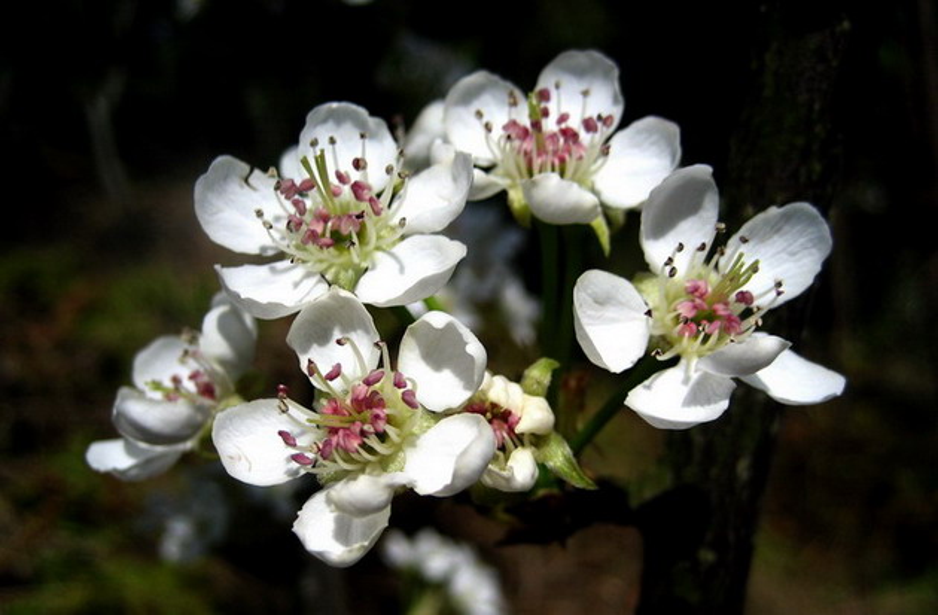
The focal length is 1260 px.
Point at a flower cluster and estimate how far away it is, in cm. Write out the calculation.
Location: (432, 355)
Edges: (116, 402), (819, 218)
Size in pixels = √((819 - 116)² + (402 - 218)²) = 727 px
True size ≈ 7.8 cm
Depth = focal length × true size / size in pixels = 1260 × 7.8 / 727 = 13.5 cm
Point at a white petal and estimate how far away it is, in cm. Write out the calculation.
Location: (410, 270)
Edges: (358, 295), (465, 246)
Size in pixels = √((465 - 358)² + (295 - 246)²) = 118 px
True size ≈ 1.2 cm
Depth = focal length × true size / size in pixels = 1260 × 1.2 / 118 = 12.8 cm
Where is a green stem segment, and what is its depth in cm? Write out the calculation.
Location: (617, 401)
Edges: (572, 450), (657, 359)
Size in pixels = √((657 - 572)² + (450 - 359)²) = 125 px
True size ≈ 1.3 cm
Depth = focal length × true size / size in pixels = 1260 × 1.3 / 125 = 13.1 cm
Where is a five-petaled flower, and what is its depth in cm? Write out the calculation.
Location: (365, 423)
Edges: (249, 483), (481, 346)
Size in pixels = √((481 - 249)² + (483 - 346)²) = 269 px
True size ≈ 2.8 cm
Depth = focal length × true size / size in pixels = 1260 × 2.8 / 269 = 13.1 cm
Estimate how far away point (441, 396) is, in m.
0.128
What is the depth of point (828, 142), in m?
0.134
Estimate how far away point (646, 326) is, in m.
0.131
